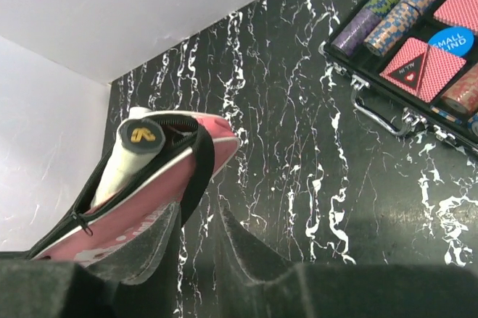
Width-wise, the blue disc at <454, 38> comes in at 4.4 cm.
The distance from the camera to the blue disc at <454, 38> comes out to 40.8 cm.
